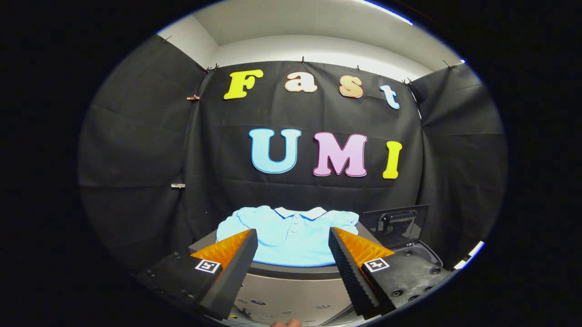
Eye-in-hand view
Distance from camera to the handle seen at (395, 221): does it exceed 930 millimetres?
nope

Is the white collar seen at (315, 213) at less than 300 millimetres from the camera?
nope

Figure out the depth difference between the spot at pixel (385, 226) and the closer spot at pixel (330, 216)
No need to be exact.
79 millimetres

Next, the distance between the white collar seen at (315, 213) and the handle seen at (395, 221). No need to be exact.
356 millimetres

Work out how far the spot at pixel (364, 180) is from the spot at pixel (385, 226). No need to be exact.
501 millimetres

